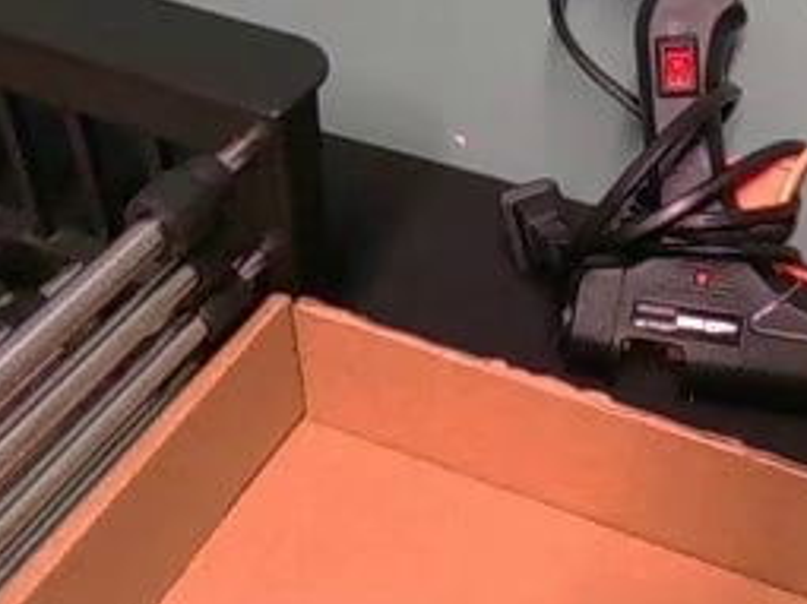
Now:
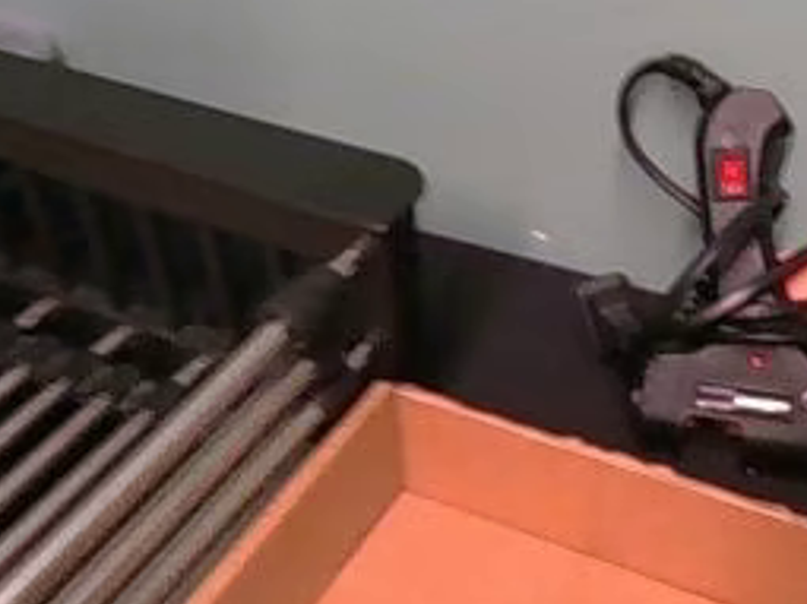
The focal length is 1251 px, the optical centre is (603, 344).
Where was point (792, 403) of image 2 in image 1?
[740, 324]
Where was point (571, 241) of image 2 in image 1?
[493, 144]
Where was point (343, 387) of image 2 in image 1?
[233, 299]
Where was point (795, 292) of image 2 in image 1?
[746, 201]
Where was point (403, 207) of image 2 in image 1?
[303, 92]
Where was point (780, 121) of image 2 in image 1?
[732, 8]
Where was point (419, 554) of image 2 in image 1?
[321, 491]
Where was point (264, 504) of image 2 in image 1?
[138, 433]
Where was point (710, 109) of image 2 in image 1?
out of view
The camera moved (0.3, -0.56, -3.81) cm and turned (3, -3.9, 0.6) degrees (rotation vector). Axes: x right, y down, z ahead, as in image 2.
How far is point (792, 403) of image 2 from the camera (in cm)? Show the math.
Match in image 1: (740, 324)
Lens distortion: small
With the camera's turn undone = (740, 324) rotated by (-3, 3.9, -0.6) degrees = (827, 388)
Shift in x = 827 − 792 = 35 px
Pixels from centre = 827 − 603 = 224 px
Depth = (focal length × move right − pixels from centre × move ahead) ÷ shift = (1251 × 0.3 − 224 × (-3.81)) ÷ 35 = (375.3 − (-853.44)) ÷ 35 = 1228.74 ÷ 35 = 35.1 cm
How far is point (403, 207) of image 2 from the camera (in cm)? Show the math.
Match in image 1: (303, 92)
Lens distortion: small
With the camera's turn undone = (303, 92) rotated by (-3, 3.9, -0.6) degrees = (392, 165)
Shift in y = 165 − 207 = -42 px
Pixels from centre = 165 − 344 = -179 px
Depth = (focal length × move down − pixels from centre × move ahead) ÷ shift = (1251 × (-0.56) − (-179) × (-3.81)) ÷ (-42) = (-700.56 − 681.99) ÷ (-42) = -1382.55 ÷ (-42) = 32.9 cm
